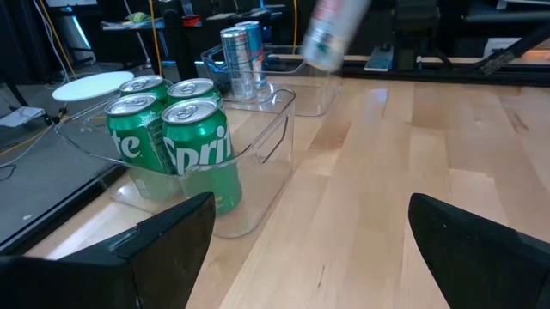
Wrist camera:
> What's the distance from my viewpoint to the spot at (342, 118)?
49.5 centimetres
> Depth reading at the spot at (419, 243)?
9.7 centimetres
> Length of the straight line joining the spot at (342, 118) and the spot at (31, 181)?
245.4 centimetres
